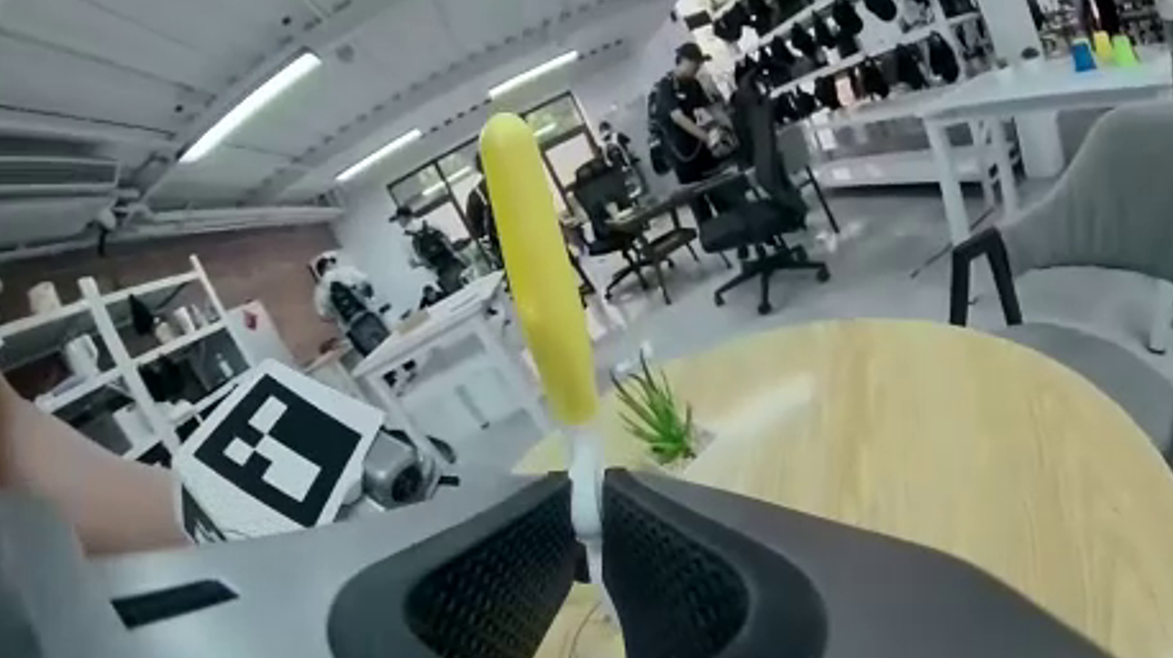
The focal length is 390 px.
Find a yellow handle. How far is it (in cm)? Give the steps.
Pixel: (528, 224)
Endpoints: (508, 276), (567, 261)
Size in pixels = √((567 - 508)² + (276 - 261)²) = 61 px
Actual size ≈ 1.7 cm
Distance from the camera = focal length × actual size / size in pixels = 390 × 1.7 / 61 = 10.9 cm
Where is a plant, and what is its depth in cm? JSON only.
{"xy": [651, 421], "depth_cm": 30.8}
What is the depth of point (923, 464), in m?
0.22
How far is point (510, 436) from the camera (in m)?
2.08
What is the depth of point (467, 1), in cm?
279.3
